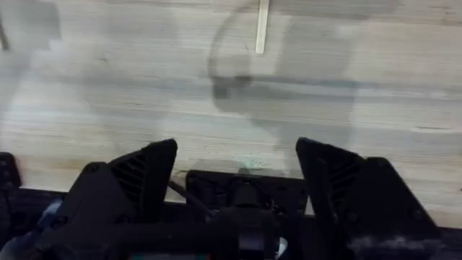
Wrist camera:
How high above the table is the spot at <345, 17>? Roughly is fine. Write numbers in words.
zero centimetres
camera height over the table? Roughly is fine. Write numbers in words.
thirty-seven centimetres
